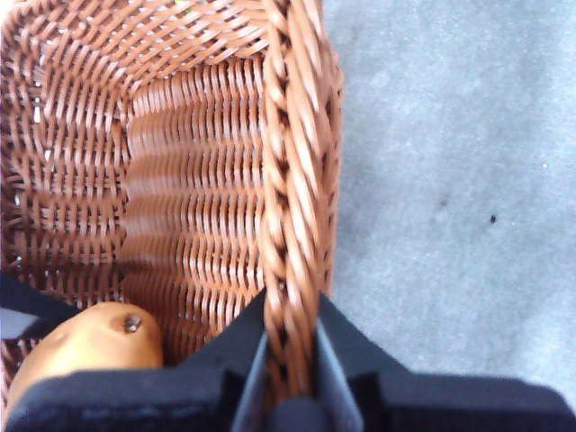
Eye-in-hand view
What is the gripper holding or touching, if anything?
The woven rim of the basket
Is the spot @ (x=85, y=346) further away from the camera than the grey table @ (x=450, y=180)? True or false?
false
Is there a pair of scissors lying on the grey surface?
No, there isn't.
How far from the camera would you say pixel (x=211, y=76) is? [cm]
20.1 centimeters
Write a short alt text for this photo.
A brown wicker basket on a grey surface, seen from above by a gripper camera.
